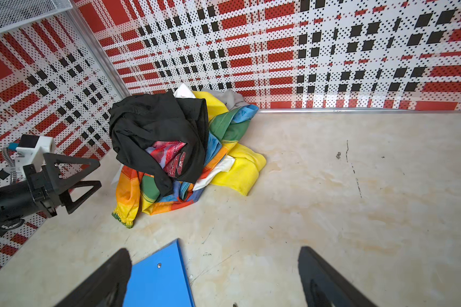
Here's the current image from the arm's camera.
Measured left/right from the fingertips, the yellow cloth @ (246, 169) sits 7.1 cm right.
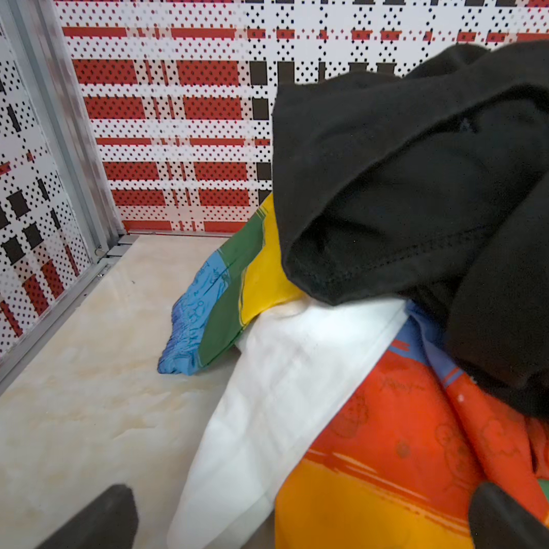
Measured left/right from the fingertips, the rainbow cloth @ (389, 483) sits 3.6 cm right.
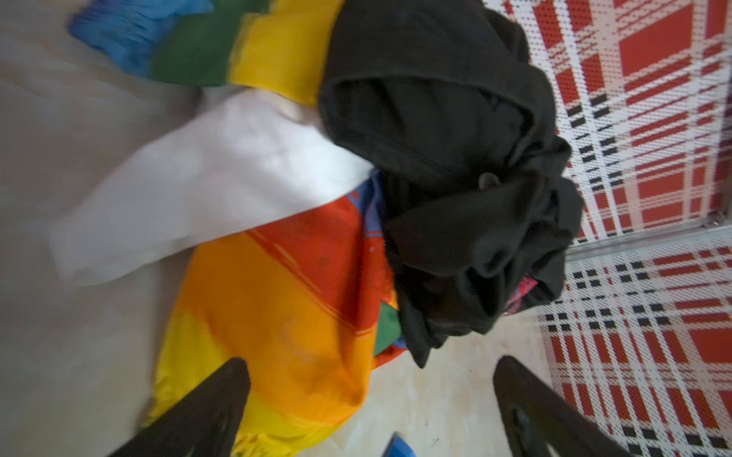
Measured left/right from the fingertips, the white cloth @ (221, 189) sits 7.8 cm left.
